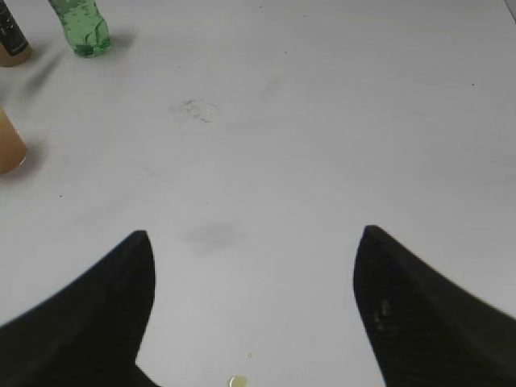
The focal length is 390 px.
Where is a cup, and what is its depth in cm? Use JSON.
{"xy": [13, 149], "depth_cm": 43.5}
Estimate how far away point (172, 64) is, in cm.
54.7
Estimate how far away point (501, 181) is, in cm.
39.1
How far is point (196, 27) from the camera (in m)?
0.600
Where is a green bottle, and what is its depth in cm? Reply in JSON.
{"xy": [85, 26], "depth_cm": 54.6}
